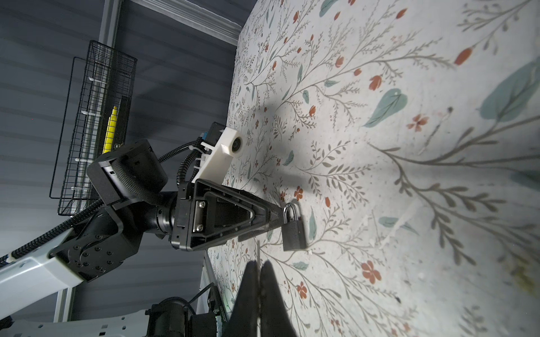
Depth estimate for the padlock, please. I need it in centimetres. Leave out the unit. 20.9
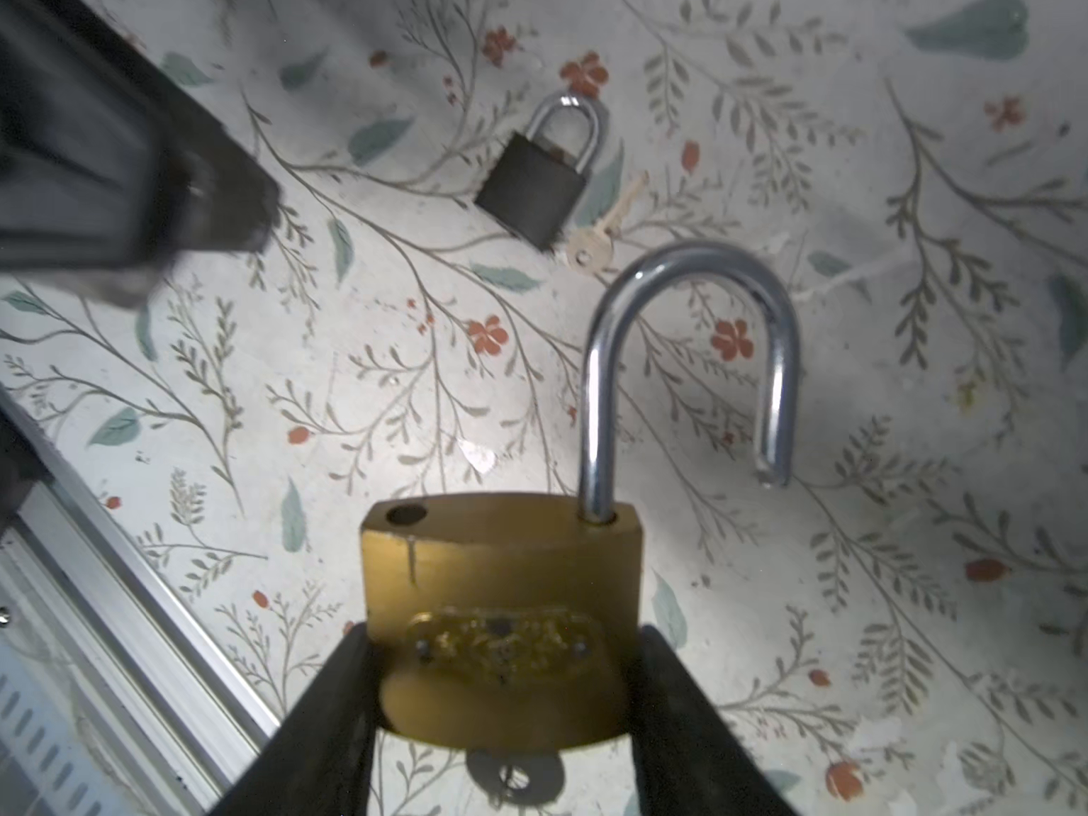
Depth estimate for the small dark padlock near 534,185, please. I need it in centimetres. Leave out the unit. 16.9
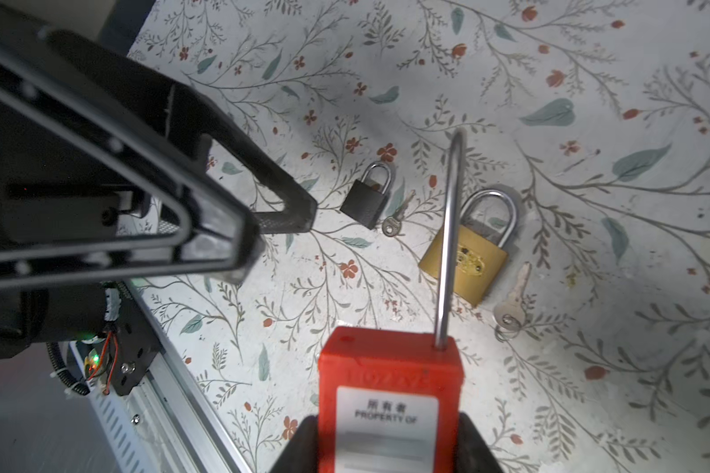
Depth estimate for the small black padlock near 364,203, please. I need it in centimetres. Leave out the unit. 24.0
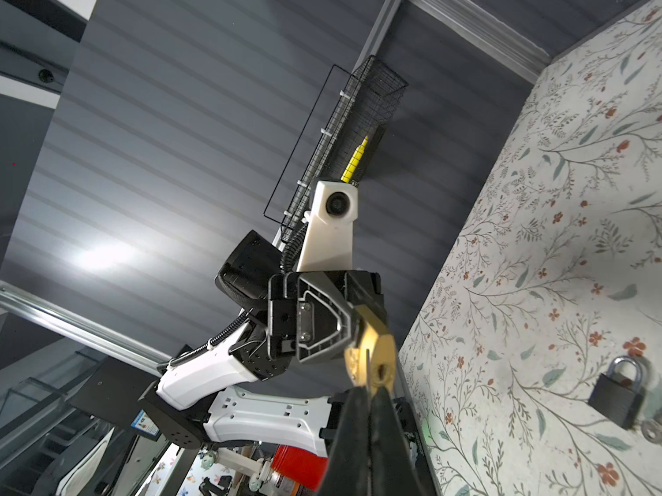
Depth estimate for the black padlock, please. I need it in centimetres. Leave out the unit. 23.7
